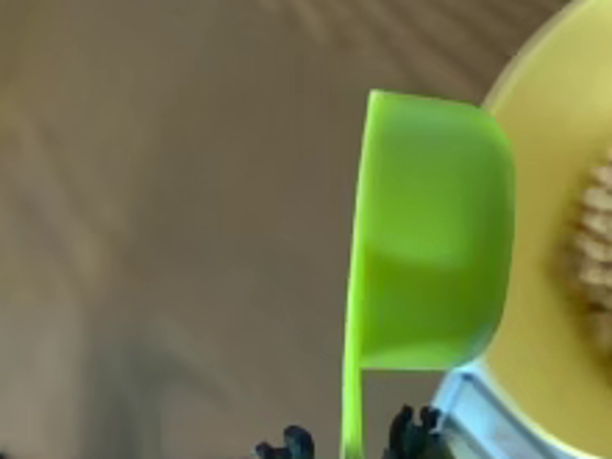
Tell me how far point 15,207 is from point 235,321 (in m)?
0.39

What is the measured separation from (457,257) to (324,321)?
0.30 m

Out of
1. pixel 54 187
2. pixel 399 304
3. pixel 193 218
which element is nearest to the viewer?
pixel 399 304

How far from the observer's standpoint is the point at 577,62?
23.9cm

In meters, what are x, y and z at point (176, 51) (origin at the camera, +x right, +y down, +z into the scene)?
(-0.087, -0.121, 0.613)

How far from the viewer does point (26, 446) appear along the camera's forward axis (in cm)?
64.6

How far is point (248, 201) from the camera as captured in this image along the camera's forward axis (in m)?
0.49

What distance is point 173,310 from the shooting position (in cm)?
52.9

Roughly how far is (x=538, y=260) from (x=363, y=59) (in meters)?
0.21

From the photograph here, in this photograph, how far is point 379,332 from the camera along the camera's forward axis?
0.12 meters

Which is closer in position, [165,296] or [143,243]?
[165,296]

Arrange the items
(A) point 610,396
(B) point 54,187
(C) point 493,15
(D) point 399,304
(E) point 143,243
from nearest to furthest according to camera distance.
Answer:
(D) point 399,304 → (A) point 610,396 → (C) point 493,15 → (E) point 143,243 → (B) point 54,187

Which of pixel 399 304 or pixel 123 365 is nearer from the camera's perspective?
pixel 399 304

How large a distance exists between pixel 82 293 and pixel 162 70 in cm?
16.4

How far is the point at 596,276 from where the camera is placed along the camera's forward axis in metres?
0.24

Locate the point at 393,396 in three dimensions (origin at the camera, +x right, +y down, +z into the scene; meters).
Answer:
(0.036, 0.068, 0.370)

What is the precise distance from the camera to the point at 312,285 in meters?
0.43

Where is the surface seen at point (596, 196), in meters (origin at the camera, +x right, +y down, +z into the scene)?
(0.081, -0.009, 0.249)

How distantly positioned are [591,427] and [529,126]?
0.274ft

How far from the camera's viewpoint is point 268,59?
515 mm

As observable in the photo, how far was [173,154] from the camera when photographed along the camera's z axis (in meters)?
0.58

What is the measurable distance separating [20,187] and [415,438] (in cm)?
75.7

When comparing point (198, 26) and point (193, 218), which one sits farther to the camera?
point (198, 26)
